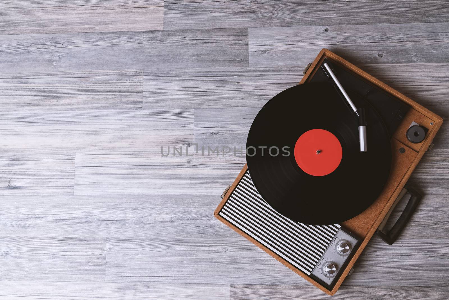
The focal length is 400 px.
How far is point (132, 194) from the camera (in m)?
1.05
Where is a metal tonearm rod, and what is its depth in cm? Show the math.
Location: (354, 109)
Edge pixels: (327, 62), (366, 150)
Span in pixels = sqrt((366 - 327)^2 + (150 - 62)^2) = 96 px
Physical span ≈ 19.1 cm
Depth = focal length * physical span / span in pixels = 400 * 19.1 / 96 = 79.6 cm
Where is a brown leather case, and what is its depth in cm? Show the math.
Location: (396, 173)
Edge pixels: (302, 275), (407, 97)
Span in pixels = sqrt((407 - 302)^2 + (275 - 97)^2) = 207 px
Physical span ≈ 43.5 cm
Depth = focal length * physical span / span in pixels = 400 * 43.5 / 207 = 84.1 cm
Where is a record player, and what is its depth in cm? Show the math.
Location: (327, 169)
Edge pixels: (274, 256), (383, 83)
Span in pixels = sqrt((383 - 274)^2 + (256 - 83)^2) = 204 px
Physical span ≈ 43.2 cm
Depth = focal length * physical span / span in pixels = 400 * 43.2 / 204 = 84.7 cm
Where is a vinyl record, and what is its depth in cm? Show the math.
Location: (316, 156)
Edge pixels: (256, 117), (378, 195)
Span in pixels = sqrt((378 - 256)^2 + (195 - 117)^2) = 145 px
Physical span ≈ 30.4 cm
Depth = focal length * physical span / span in pixels = 400 * 30.4 / 145 = 83.9 cm
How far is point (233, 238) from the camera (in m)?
1.02
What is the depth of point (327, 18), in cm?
104.9
